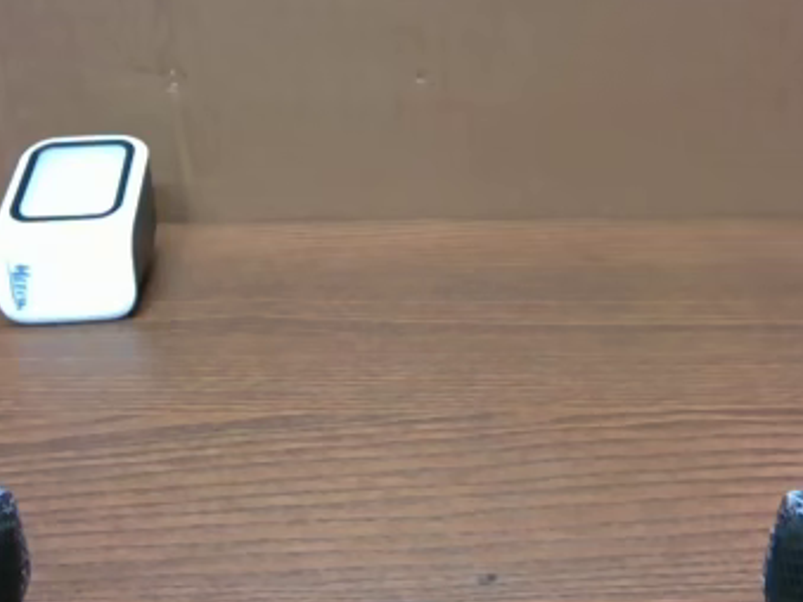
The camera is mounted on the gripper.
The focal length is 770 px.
| the small white box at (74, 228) left-right relation to gripper | Left. |
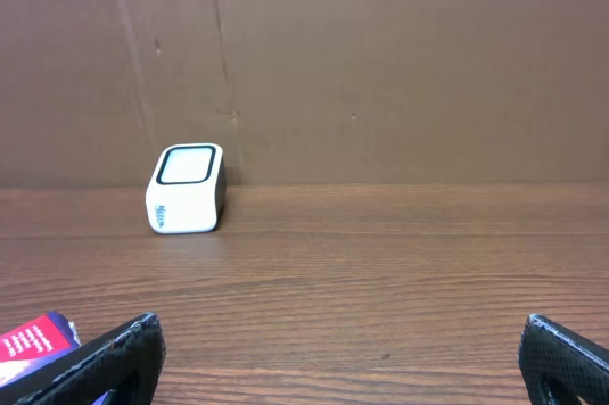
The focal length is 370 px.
| the small white box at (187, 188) left-right relation to gripper | Left. |
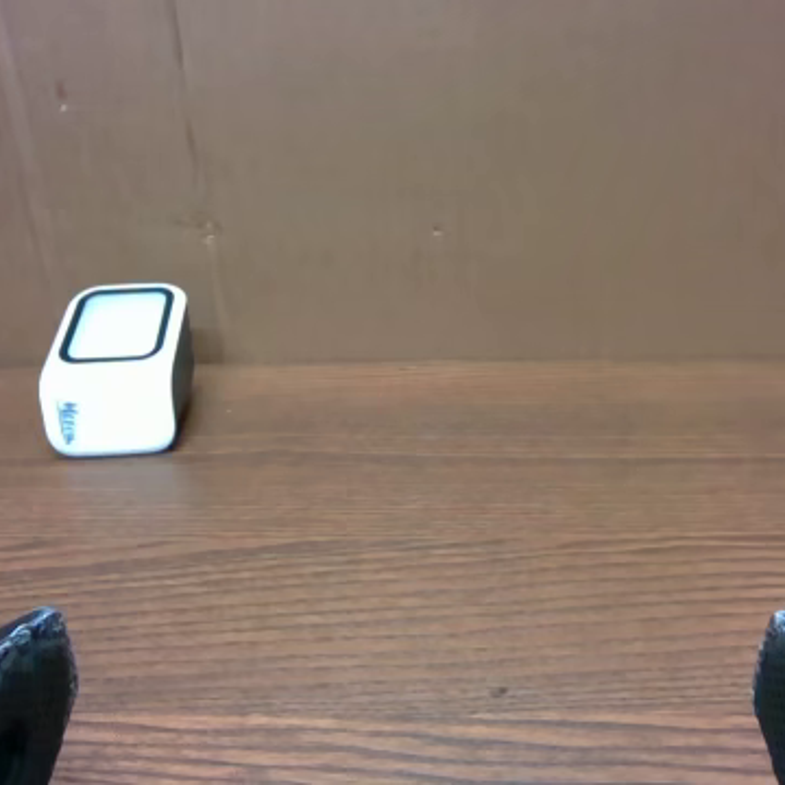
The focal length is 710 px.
| the small white box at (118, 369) left-right relation to gripper | Left. |
